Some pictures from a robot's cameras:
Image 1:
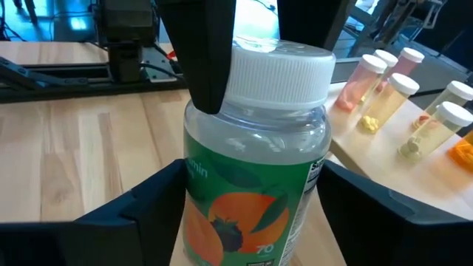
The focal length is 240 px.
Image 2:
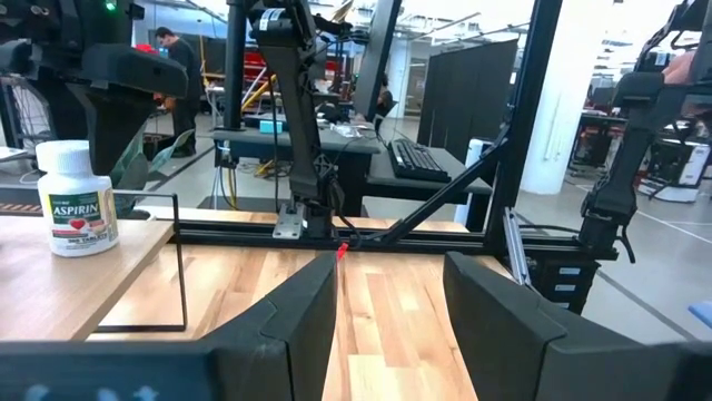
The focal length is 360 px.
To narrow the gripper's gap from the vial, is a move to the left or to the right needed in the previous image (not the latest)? Right
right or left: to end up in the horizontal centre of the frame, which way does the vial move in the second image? Right
